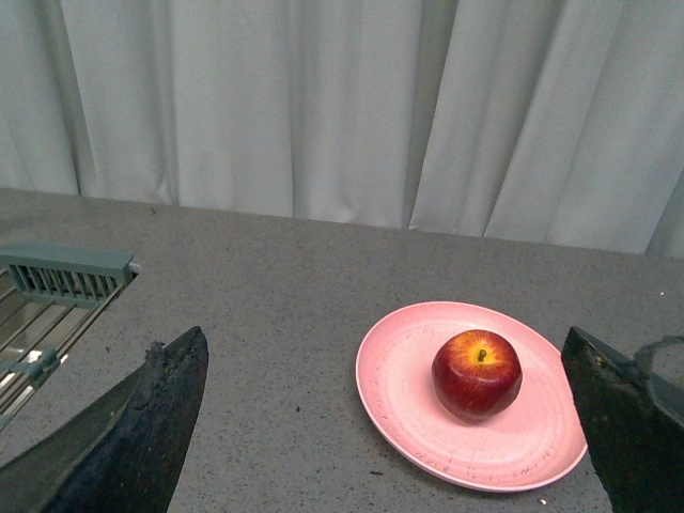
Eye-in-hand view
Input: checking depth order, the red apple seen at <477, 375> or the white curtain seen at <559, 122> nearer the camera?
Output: red apple
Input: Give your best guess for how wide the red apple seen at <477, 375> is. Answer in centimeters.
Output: 8.2
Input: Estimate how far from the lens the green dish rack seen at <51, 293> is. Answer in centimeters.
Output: 64.5
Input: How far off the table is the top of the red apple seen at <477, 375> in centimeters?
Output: 7.9
